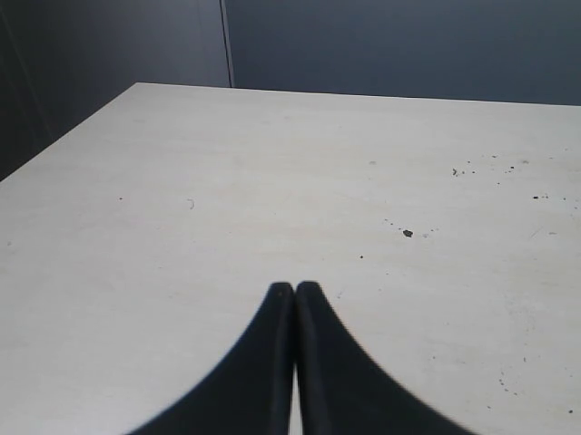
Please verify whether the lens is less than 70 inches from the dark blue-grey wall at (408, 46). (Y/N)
Y
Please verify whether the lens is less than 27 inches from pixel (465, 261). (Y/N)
Y
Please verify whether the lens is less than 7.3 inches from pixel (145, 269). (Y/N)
N
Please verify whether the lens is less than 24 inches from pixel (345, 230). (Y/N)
Y
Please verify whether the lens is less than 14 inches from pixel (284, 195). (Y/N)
N
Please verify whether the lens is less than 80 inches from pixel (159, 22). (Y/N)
Y
